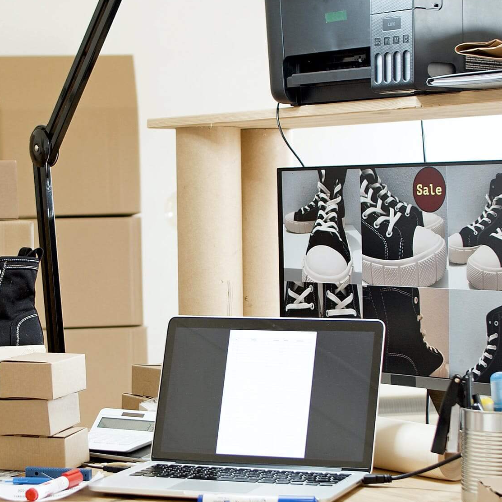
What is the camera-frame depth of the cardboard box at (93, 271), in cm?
461.7
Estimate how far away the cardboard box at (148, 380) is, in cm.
348.6
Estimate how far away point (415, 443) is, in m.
3.035
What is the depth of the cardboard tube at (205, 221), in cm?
356.2
